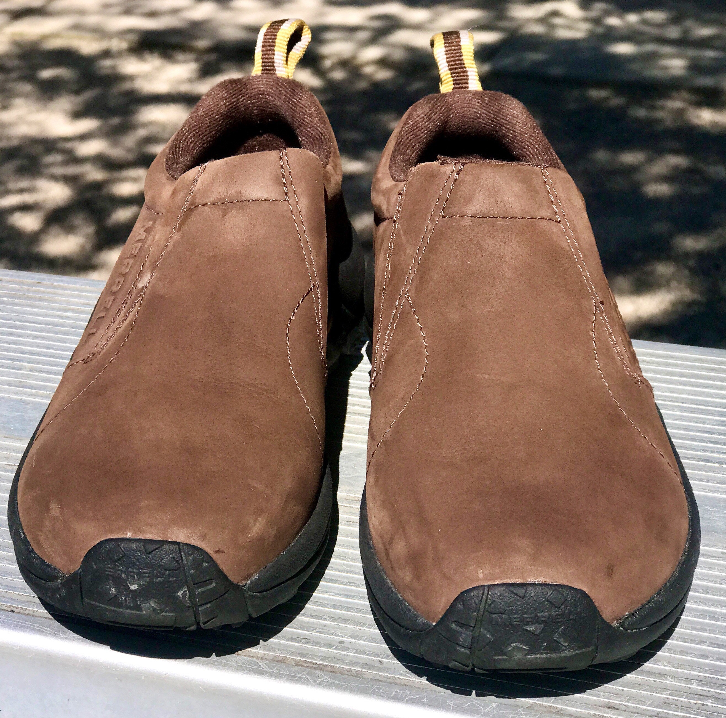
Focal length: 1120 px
the brown suede shoe @ (509,407) z distance from camera (cm): 39.3
the brown fabric collar padding @ (472,126) range from camera (cm): 48.8
camera-to-pair of shoes distance (cm): 40.4
the fabric heel pull loop @ (456,60) to the pair of shoes @ (455,390) dist (cm): 18.3
